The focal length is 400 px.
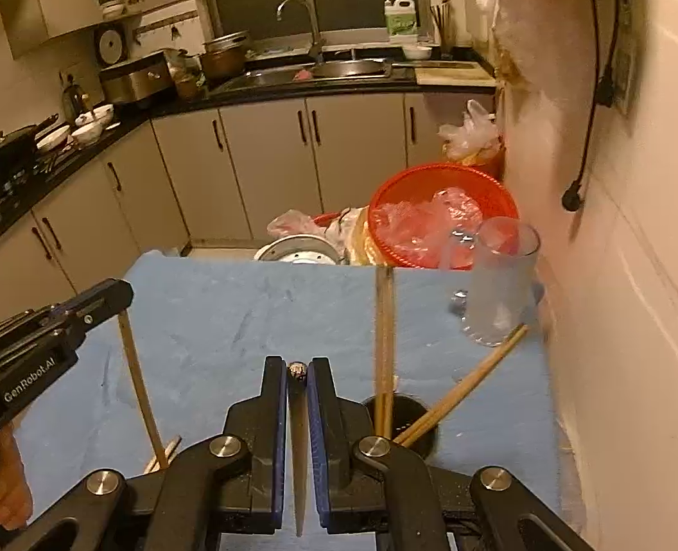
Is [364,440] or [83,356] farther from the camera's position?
[83,356]

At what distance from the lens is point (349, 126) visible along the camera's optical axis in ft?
4.614

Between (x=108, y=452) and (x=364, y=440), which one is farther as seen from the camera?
(x=108, y=452)

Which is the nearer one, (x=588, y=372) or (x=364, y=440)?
(x=364, y=440)

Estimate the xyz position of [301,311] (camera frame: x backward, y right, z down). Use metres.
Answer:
(-0.564, -0.054, 0.052)

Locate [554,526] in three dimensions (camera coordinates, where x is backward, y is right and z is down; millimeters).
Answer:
(-55, 42, 47)

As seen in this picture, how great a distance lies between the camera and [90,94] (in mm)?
1642

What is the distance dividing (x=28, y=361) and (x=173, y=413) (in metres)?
0.341

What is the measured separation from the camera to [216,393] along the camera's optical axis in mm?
464

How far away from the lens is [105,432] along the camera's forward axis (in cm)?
41.4

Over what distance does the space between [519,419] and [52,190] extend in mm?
1377

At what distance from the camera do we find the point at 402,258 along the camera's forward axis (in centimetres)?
76.5

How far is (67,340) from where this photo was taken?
0.161 metres

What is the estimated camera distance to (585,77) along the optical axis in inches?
17.28

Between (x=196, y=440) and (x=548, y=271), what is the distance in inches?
28.92

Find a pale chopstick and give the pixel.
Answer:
(300, 464)

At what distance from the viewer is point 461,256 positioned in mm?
744

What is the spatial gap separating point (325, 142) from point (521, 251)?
47.19 inches
